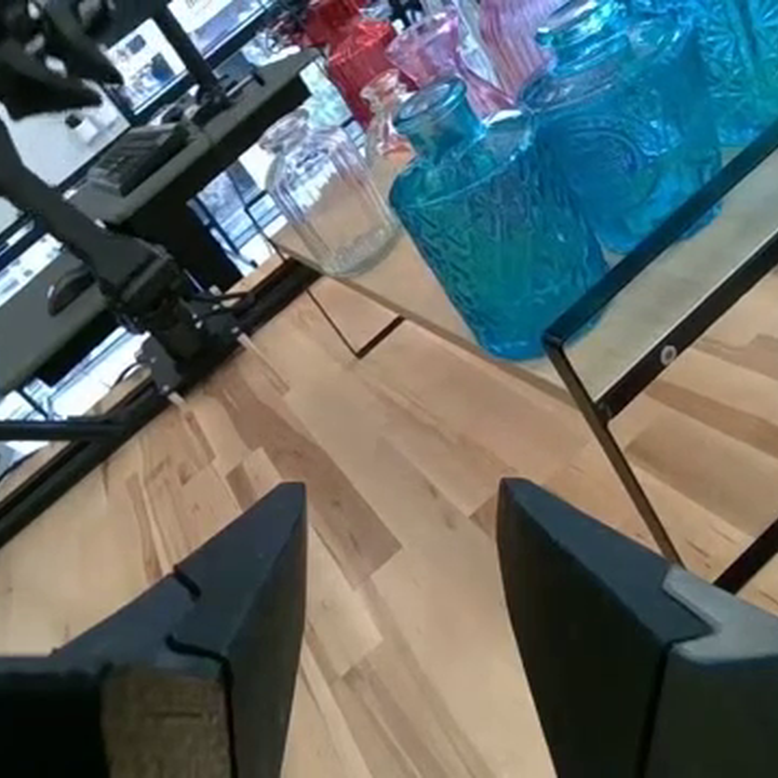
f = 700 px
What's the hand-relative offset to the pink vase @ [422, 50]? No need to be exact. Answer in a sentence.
It's 26 mm to the right, 89 mm up and 256 mm forward.

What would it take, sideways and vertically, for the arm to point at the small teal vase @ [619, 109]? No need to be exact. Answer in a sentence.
88 mm to the right and 62 mm up should do it.

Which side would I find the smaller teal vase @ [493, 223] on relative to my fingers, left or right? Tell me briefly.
Right, judging by the image.

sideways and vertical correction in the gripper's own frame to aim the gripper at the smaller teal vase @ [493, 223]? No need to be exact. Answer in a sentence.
To center the smaller teal vase @ [493, 223] on the tool axis, the gripper moves 45 mm to the right and 23 mm up.

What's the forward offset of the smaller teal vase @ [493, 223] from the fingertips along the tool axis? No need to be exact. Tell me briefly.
Still 165 mm.

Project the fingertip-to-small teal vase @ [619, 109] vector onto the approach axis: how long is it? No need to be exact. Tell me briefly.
171 mm or so.

